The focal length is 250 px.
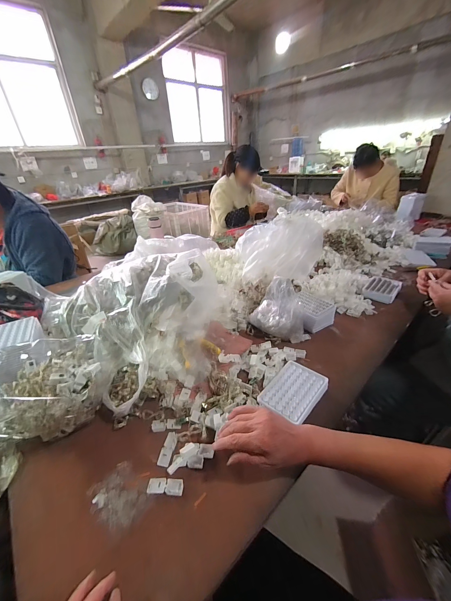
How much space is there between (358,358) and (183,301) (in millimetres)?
493

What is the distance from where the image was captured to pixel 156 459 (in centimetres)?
43.1

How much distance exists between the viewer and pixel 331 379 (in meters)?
0.572

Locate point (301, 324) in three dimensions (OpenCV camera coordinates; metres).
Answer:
(0.215, 0.069, 0.692)

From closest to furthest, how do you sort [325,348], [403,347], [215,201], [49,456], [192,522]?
[192,522] < [49,456] < [325,348] < [403,347] < [215,201]

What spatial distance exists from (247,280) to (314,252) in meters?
0.280

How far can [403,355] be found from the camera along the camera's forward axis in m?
0.846

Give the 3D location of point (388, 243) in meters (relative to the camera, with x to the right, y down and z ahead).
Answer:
(0.836, -0.295, 1.262)

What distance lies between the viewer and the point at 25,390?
45.6 cm

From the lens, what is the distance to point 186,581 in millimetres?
306

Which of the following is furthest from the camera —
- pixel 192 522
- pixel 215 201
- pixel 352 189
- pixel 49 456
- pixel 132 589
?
pixel 352 189

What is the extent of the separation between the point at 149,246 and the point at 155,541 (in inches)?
38.91

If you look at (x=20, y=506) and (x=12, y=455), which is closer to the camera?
(x=20, y=506)

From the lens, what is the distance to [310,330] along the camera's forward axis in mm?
703

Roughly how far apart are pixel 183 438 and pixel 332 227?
4.195 feet

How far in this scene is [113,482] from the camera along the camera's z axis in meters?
0.407

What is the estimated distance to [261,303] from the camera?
0.749 meters

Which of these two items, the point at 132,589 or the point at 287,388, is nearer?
the point at 132,589

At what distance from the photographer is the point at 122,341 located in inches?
22.77

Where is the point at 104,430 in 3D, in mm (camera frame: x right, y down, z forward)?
(-247, 263, 498)

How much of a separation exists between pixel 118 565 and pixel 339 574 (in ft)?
2.815

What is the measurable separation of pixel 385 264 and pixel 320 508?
1058mm
